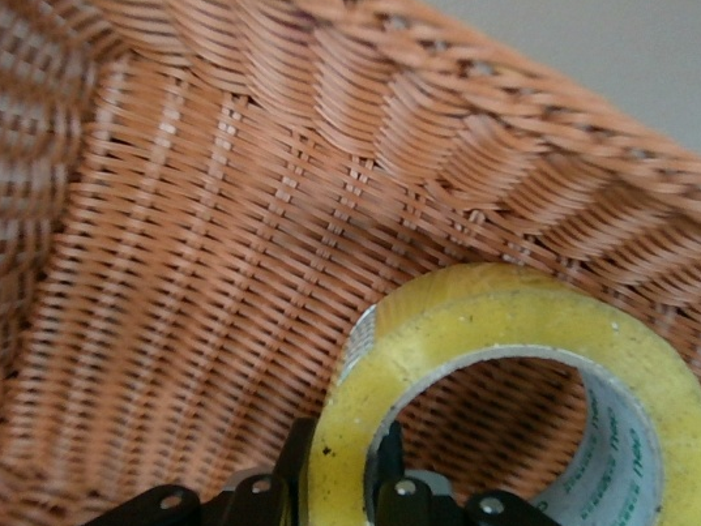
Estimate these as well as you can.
greater camera distance (the basket floor seen at <192, 259>, point <543, 89>):
the basket floor seen at <192, 259>
point <434, 283> depth:
16 cm
lens-to-point <148, 103> distance:
18 cm
